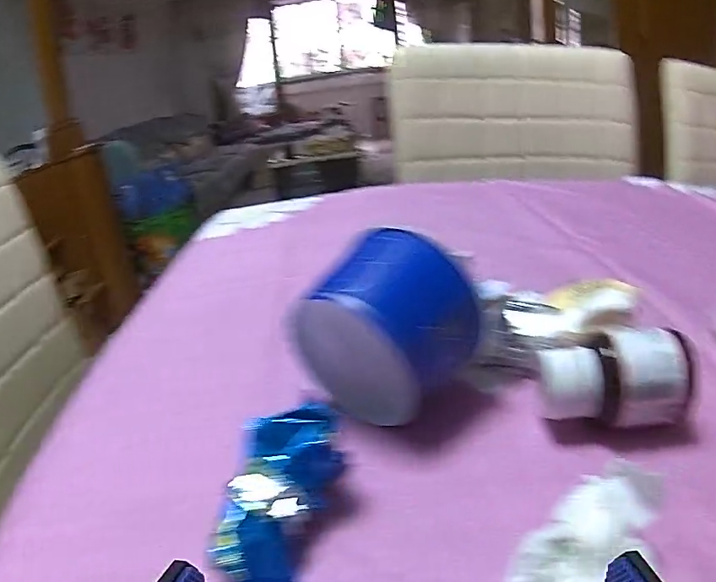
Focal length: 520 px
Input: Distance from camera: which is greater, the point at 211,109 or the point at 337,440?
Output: The point at 211,109
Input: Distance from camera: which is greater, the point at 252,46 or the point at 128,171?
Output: The point at 252,46
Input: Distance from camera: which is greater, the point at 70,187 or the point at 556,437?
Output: The point at 70,187
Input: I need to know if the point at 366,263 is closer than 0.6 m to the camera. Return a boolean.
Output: True
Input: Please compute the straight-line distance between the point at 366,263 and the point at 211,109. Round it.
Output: 6.2 m
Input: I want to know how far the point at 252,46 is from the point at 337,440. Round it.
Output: 6.2 m
